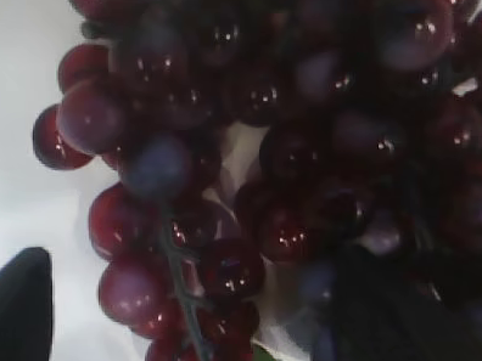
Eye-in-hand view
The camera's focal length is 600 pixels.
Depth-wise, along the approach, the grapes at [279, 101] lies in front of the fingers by 3.5cm.
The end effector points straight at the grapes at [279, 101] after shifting 2.1cm right and 2.8cm up.
